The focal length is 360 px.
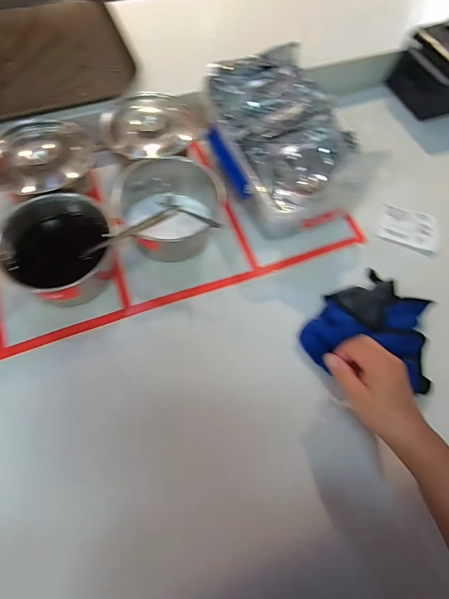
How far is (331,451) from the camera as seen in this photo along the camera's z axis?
0.477 metres

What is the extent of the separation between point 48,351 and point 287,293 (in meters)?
0.343

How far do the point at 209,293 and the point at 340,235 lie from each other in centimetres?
24.5

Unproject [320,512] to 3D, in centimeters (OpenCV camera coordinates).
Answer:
(11.2, 24.7, 45.3)

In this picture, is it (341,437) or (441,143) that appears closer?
(341,437)

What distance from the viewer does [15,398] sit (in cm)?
44.9

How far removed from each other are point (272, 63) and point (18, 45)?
18.45 inches

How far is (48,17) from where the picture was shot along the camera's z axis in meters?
0.651

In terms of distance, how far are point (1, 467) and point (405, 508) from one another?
18.48 inches

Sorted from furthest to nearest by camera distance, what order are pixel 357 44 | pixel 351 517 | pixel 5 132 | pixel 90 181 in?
pixel 357 44 → pixel 90 181 → pixel 5 132 → pixel 351 517

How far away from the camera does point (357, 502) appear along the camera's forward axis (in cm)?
45.9

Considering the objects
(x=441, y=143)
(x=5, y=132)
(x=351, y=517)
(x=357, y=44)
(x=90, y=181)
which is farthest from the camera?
(x=357, y=44)

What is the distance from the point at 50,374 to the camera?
18.42 inches

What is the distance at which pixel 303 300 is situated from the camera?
1.796 feet

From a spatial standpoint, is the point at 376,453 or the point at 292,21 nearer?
the point at 376,453

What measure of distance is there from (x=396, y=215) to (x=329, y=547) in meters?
0.502

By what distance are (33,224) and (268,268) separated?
347 mm

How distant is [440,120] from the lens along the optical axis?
747 mm

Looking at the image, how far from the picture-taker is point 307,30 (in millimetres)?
940

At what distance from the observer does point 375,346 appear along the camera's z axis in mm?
433

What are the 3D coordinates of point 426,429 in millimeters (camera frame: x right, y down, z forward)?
(204, 130, 389)

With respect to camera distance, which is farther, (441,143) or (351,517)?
(441,143)

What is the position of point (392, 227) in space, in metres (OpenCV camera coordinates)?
(0.289, -0.127, 0.629)
